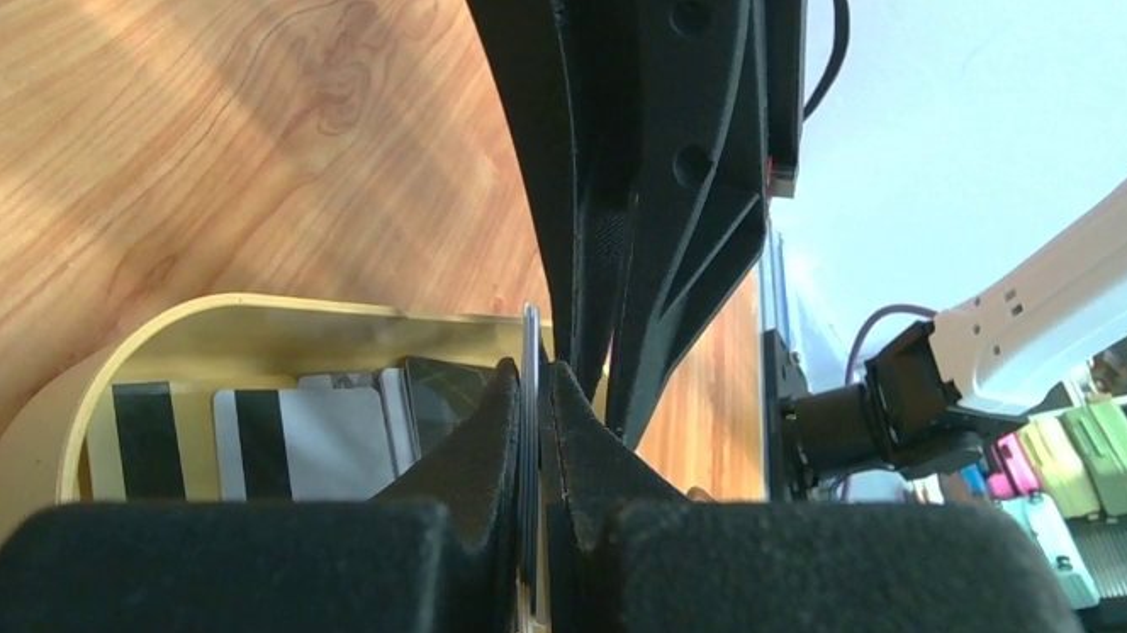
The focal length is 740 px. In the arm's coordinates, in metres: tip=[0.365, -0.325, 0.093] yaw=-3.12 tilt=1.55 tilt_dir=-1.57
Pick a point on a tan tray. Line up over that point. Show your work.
Tan tray: pixel (229, 341)
Going straight down, the gripper lands at: (307, 460)
Error right in the picture ≈ -0.037 m
Error up in the picture ≈ 0.011 m
Picture right, in the arm's axes = (cos(yaw), sin(yaw)) = (cos(-3.12), sin(-3.12)) = (-1.000, -0.022)
Picture up, in the arm's axes = (-sin(yaw), cos(yaw)) = (0.022, -1.000)
Move = error right · picture right + error up · picture up = -0.037 · (-1.000, -0.022) + 0.011 · (0.022, -1.000) = (0.037, -0.010) m
Goal = tip + move = (0.365, -0.325) + (0.037, -0.010) = (0.402, -0.335) m
Distance to move = √(0.037² + (-0.010)²) = 0.038 m
Lined up to begin with (within 0.02 m)? 0.038 ≥ 0.02, so no
